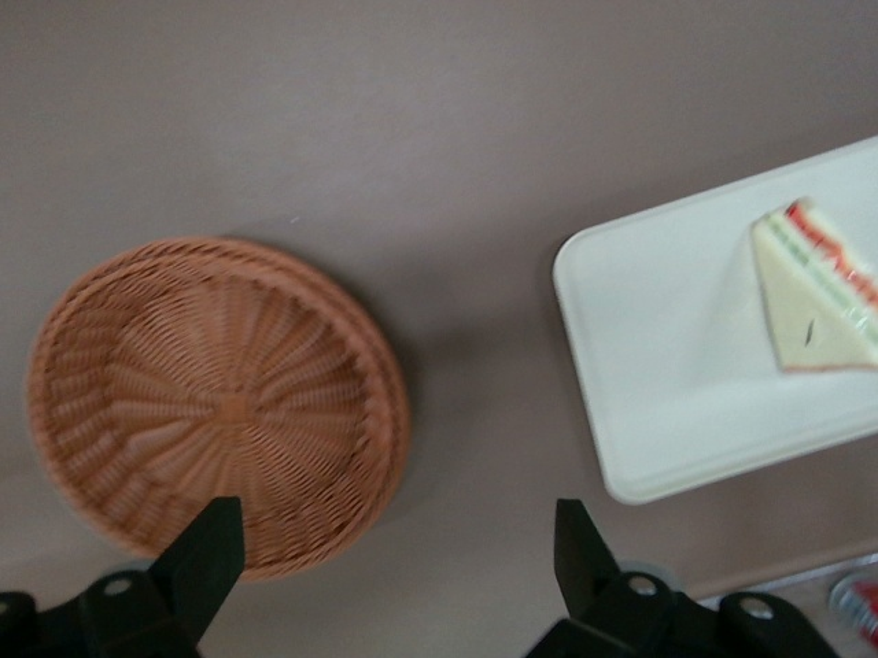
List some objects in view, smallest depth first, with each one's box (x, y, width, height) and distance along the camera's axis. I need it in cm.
- sandwich wedge: [752, 197, 126, 173]; 41.7 cm
- brown wicker basket: [27, 237, 383, 343]; 44.5 cm
- white rectangular tray: [554, 137, 324, 366]; 48.3 cm

